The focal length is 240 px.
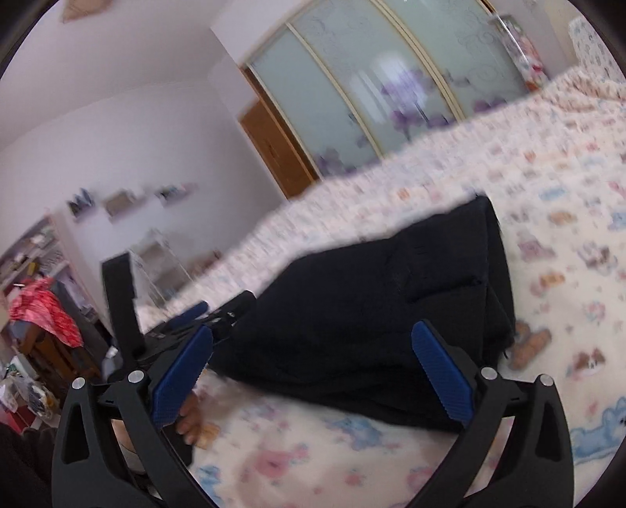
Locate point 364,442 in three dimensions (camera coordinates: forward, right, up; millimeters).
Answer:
(114, 32, -118)

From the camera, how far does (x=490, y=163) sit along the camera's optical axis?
0.377 meters

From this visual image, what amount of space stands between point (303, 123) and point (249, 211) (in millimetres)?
1412

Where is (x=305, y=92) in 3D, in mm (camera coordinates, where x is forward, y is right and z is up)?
(2041, -77, 1632)

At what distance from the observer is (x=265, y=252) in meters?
0.808

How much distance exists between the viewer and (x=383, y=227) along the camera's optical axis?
1.455 feet

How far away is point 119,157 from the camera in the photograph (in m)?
1.838

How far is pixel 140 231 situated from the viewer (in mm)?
1978

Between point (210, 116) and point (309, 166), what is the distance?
1.861m

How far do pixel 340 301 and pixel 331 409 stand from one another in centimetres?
10.0

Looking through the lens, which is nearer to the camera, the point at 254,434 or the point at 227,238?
the point at 254,434

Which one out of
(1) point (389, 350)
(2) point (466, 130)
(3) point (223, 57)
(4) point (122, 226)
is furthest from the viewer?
(3) point (223, 57)

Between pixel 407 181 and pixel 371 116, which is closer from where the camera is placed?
pixel 407 181

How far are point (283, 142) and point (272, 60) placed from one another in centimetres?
123.5

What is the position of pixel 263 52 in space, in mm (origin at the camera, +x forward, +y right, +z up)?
(1919, -548, 2218)

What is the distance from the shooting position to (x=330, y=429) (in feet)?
0.445

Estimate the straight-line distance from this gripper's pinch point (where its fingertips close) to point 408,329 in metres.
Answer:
0.067

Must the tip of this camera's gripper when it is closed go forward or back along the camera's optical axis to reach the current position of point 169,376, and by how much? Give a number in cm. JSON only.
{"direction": "back", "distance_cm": 6.4}

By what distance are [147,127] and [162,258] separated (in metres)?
1.704

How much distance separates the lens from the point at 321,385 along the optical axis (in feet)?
0.551

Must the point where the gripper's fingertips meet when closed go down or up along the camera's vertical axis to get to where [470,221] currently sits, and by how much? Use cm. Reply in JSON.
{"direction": "up", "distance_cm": 6.4}

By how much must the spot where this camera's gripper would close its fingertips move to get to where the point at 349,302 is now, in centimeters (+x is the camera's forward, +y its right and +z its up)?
(8.4, 3.1, -0.7)

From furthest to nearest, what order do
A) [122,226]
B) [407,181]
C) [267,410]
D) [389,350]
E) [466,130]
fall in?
[122,226], [466,130], [407,181], [267,410], [389,350]

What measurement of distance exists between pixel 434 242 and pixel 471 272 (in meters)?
0.054

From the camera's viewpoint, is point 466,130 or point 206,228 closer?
point 466,130

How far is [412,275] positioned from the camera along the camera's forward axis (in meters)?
0.181

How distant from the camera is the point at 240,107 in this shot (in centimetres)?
304.8
